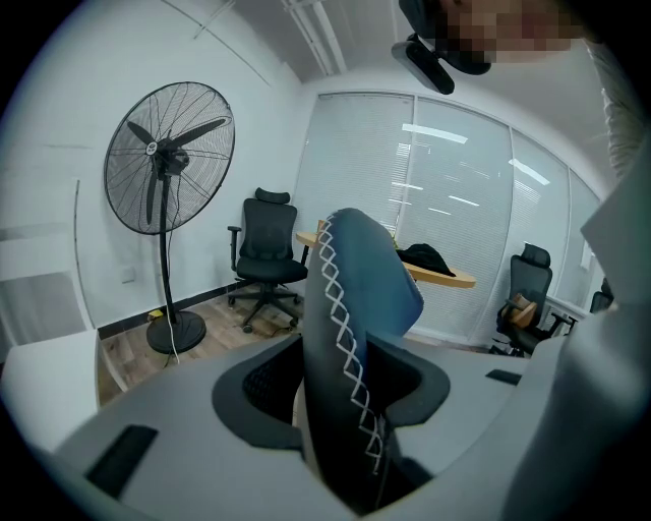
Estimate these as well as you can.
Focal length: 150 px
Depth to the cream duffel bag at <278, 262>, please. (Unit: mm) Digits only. No cream duffel bag in view
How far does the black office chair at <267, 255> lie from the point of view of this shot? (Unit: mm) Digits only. 1328
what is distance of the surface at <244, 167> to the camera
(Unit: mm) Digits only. 1118
